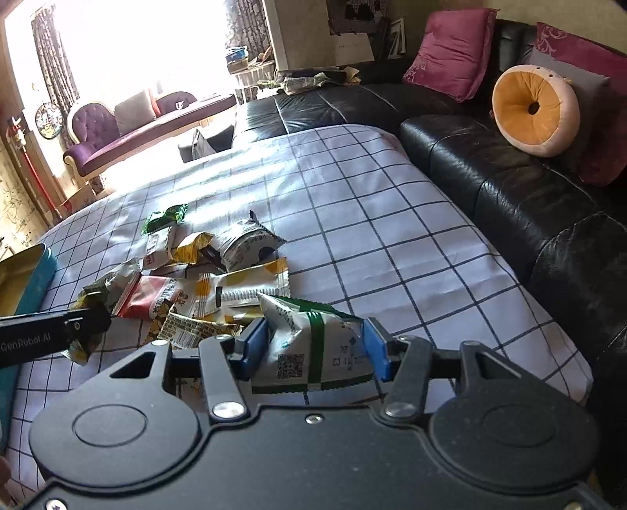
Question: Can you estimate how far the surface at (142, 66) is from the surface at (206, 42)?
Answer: 2.2 feet.

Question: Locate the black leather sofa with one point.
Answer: (510, 188)

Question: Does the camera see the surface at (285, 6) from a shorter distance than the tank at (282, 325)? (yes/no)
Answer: I can't see the tank here.

